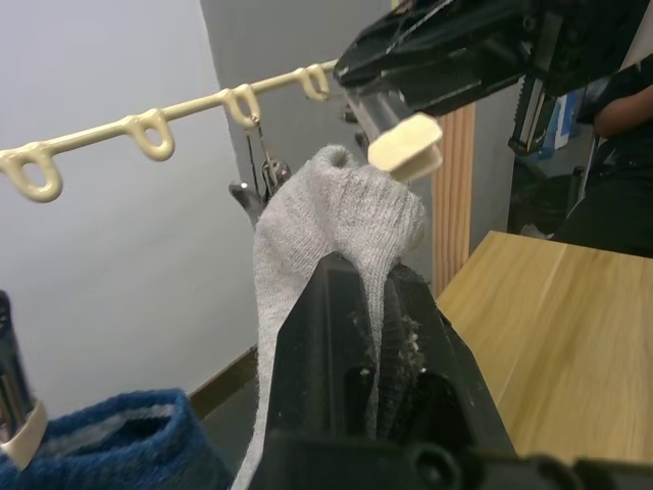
Q1. Give the depth of the light grey sock at 337,210 relative to the camera. (in centimetres) Answer in a sentence.
A1. The depth is 9.2 cm.

Q2. Distance from camera to the surface at 562,443: does it exceed 50 cm? Answer yes or no.
A2. no

Q3. Which is the more faraway one, the surface at 591,51 or the surface at 535,256? Answer in a sentence.
A3. It would be the surface at 535,256.

Q4. Which is further off, the surface at 591,332 or the surface at 561,475? Answer in a sentence.
A4. I think the surface at 591,332.

Q5. Out of the surface at 421,292 and the surface at 177,393, which one is the farther away? Answer in a sentence.
A5. The surface at 177,393 sits farther back.

Q6. If I drew a straight line from the light grey sock at 337,210 to the surface at 535,256, how long would it be? (in centimetres) Tell me briefly.
A6. ~44.8 cm

